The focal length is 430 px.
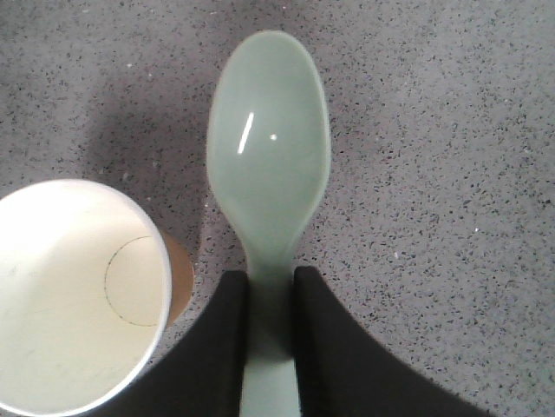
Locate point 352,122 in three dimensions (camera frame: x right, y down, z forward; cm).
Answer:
(6.0, -4.8, 30.3)

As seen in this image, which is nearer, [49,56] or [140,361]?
[140,361]

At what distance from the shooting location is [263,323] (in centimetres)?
11.1

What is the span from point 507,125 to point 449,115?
0.132 ft

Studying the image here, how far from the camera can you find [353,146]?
0.300m

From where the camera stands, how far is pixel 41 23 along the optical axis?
32.2cm

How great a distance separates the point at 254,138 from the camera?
0.432 feet

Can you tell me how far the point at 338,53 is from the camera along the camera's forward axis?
31.3 centimetres

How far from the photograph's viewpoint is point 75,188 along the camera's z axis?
0.174 metres

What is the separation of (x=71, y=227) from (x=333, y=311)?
6.54 inches

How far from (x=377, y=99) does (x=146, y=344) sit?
0.724 feet

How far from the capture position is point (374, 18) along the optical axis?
1.045 feet

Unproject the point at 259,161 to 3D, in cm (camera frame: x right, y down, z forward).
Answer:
(-0.2, -0.9, 13.0)

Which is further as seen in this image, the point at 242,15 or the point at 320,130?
the point at 242,15

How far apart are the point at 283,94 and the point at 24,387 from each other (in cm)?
14.8

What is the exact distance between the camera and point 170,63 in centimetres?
31.3

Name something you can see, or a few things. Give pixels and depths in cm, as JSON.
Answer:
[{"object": "mint-green spoon", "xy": [270, 148], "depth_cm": 13.1}]

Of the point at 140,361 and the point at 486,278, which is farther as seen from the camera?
the point at 486,278
